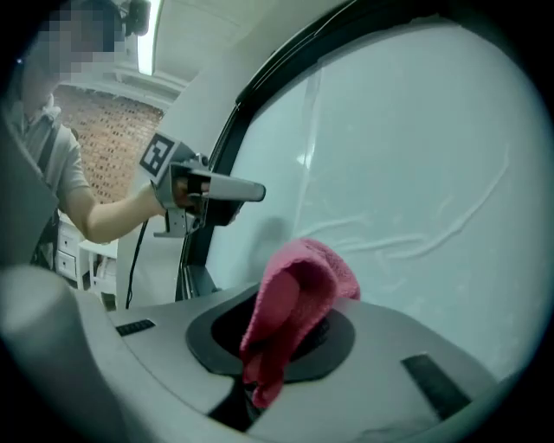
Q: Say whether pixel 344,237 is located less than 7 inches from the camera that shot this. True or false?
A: true
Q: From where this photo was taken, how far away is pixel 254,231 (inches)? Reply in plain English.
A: Pixel 254,231 sits 10 inches from the camera.
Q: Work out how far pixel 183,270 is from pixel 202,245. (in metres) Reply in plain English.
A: From pixel 183,270 to pixel 202,245 it is 0.12 metres.
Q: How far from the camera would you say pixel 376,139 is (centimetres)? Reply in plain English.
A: Along the camera's viewing axis, pixel 376,139 is 11 centimetres out.
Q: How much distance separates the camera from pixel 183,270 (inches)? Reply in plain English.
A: Pixel 183,270 lies at roughly 16 inches from the camera.
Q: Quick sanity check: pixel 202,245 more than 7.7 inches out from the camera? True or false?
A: true
